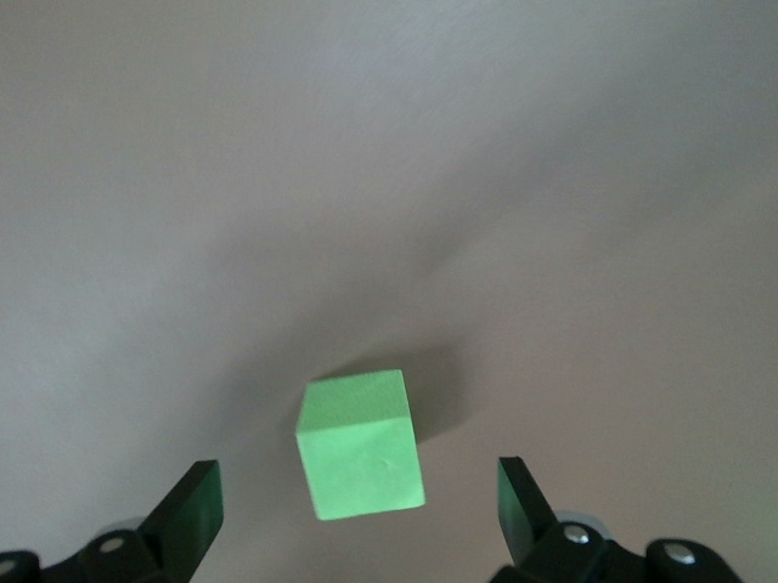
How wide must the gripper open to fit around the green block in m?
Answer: About 0.055 m.
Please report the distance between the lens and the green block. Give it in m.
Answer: About 0.224 m.
